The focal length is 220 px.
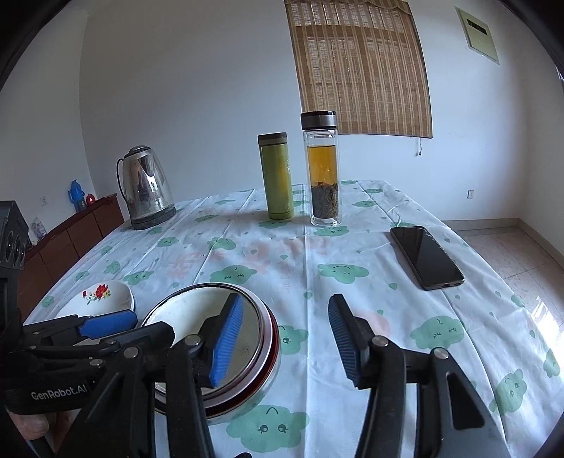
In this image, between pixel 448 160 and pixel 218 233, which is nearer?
pixel 218 233

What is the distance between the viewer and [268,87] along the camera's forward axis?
4.525 ft

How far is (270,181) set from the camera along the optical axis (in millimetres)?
438

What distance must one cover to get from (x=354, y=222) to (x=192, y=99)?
179.1 centimetres

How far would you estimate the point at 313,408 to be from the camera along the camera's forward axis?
0.136 meters

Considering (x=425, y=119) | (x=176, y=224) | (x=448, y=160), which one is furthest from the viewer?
(x=448, y=160)

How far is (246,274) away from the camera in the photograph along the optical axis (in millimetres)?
304

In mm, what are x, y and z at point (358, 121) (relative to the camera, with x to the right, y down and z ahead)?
(603, -988, 1490)

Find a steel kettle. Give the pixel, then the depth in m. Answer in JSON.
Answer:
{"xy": [146, 183], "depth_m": 0.522}

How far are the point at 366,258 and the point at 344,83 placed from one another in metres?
1.703

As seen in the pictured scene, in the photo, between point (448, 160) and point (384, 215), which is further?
point (448, 160)

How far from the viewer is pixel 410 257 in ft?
0.925

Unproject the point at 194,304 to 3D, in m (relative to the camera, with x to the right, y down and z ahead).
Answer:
(-0.075, 0.052, 0.166)

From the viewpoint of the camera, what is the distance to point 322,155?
359 mm

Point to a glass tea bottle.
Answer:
(323, 169)

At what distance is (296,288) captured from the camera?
268 mm

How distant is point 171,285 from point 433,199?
216.5 cm

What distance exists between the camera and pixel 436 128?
4.508 feet

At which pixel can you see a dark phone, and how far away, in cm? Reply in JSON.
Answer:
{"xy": [427, 257], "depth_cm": 27.3}

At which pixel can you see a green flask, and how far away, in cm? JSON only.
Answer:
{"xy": [277, 176], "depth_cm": 42.9}

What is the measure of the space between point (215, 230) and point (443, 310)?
1.433 feet
